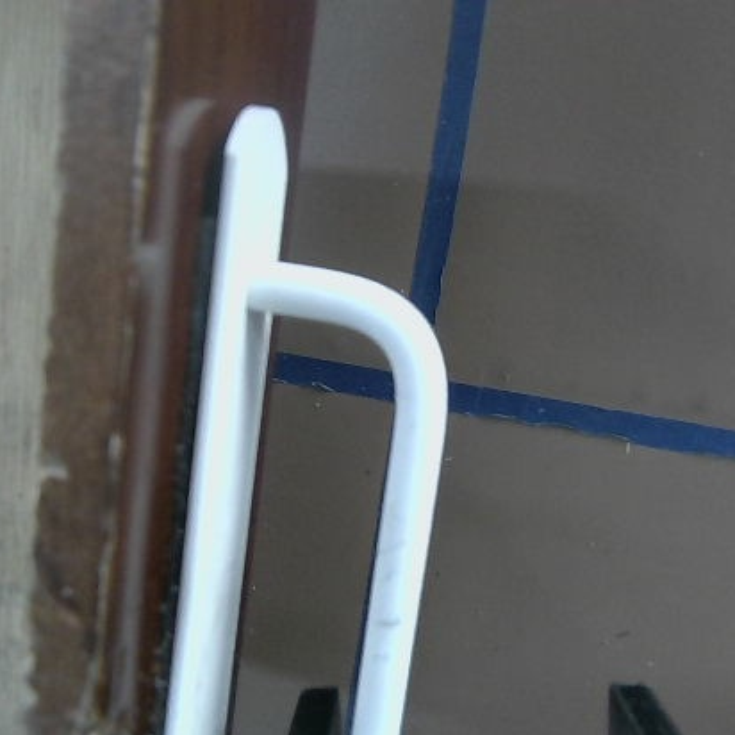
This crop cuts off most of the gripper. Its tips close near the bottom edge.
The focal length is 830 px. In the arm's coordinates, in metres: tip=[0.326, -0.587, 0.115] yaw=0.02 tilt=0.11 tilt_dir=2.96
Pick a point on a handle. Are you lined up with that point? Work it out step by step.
Handle: pixel (259, 286)
Spot straight below the gripper: (493, 574)
Error right in the image ≈ -0.027 m
Error up in the image ≈ 0.083 m
Image right, in the arm's axes = (cos(yaw), sin(yaw)) = (cos(0.02), sin(0.02)) = (1.000, 0.020)
Image up, in the arm's axes = (-sin(yaw), cos(yaw)) = (-0.020, 1.000)
Move = error right × image right + error up × image up = -0.027 × (1.000, 0.020) + 0.083 × (-0.020, 1.000) = (-0.029, 0.082) m
New position = tip + move = (0.326, -0.587) + (-0.029, 0.082) = (0.297, -0.505) m
Distance to move = √((-0.029)² + 0.082²) = 0.087 m
Lined up (within 0.02 m)? 0.087 ≥ 0.02, so no
